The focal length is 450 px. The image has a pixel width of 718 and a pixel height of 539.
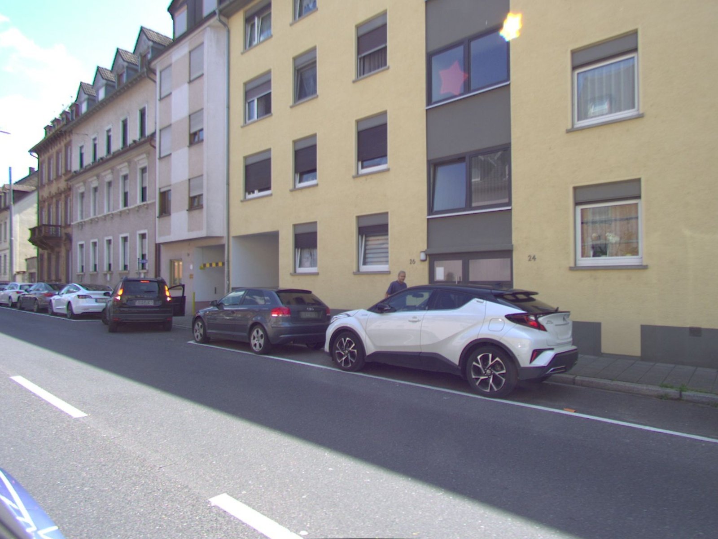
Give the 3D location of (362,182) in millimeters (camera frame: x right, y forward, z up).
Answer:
(105, 12917, 2447)

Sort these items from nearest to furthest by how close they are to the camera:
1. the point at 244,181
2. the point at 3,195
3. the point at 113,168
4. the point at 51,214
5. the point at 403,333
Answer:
the point at 403,333 < the point at 244,181 < the point at 113,168 < the point at 51,214 < the point at 3,195

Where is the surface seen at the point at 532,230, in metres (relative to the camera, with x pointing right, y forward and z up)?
(3.74, 9.57, 0.82)

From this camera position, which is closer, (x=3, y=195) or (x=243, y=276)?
(x=243, y=276)

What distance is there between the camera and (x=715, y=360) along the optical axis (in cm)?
747

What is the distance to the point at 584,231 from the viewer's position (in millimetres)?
9187

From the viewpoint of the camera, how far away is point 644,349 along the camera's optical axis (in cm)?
826

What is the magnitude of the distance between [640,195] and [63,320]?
20.4 meters

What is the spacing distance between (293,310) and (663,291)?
23.1 ft

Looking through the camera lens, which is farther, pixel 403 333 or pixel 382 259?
pixel 382 259

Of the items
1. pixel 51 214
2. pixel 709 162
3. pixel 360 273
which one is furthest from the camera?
pixel 51 214

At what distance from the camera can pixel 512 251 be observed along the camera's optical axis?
390 inches

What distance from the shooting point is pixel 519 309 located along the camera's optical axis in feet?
19.6

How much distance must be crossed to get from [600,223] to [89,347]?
1146 cm

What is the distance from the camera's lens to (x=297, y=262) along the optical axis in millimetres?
15116

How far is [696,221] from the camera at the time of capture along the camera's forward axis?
25.2 ft

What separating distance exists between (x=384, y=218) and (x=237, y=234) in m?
7.12

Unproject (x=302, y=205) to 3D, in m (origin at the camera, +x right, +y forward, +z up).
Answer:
(-1.86, 14.66, 2.02)

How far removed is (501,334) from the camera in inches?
231

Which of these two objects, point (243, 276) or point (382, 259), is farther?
point (243, 276)

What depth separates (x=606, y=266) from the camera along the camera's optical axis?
8569 millimetres

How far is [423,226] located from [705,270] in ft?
19.3

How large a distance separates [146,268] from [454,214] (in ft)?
59.5
